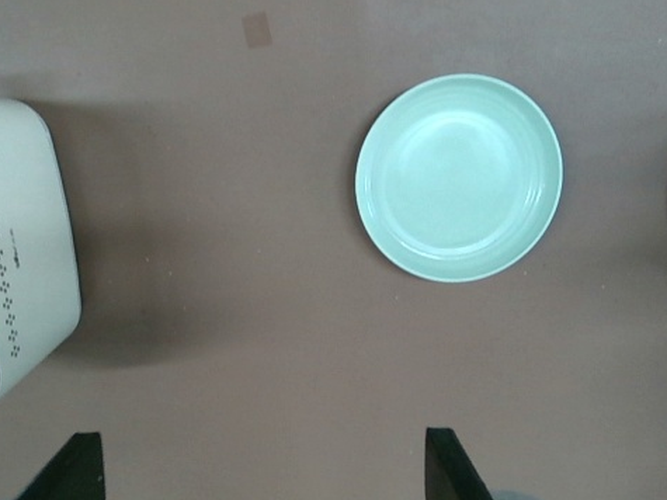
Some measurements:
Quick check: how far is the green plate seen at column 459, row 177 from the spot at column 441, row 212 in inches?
around 1.5 in
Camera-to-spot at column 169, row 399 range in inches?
around 23.3 in
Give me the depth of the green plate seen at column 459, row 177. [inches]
around 21.5 in
